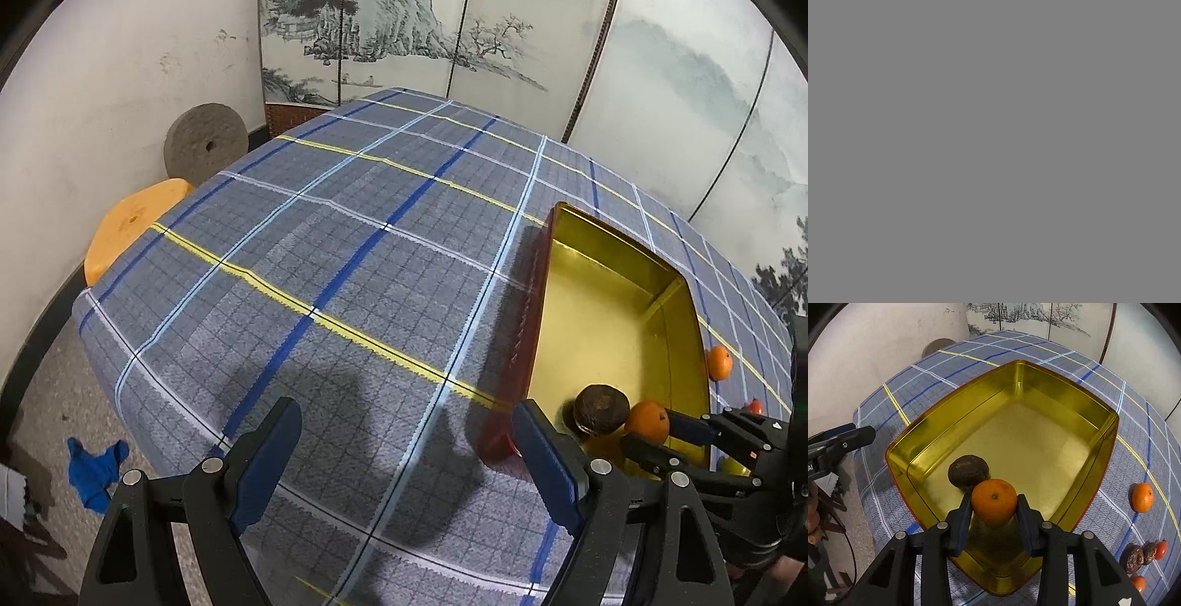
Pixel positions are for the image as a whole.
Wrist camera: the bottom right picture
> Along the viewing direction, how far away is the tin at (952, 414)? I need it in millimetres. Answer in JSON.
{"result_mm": 174}
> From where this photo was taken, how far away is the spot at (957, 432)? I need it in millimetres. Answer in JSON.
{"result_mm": 183}
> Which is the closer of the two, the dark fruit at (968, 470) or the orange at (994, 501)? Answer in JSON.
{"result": "orange"}
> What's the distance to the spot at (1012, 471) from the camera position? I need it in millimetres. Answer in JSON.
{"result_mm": 156}
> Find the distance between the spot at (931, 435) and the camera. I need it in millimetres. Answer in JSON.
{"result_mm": 166}
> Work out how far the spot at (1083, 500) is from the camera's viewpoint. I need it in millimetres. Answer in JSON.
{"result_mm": 106}
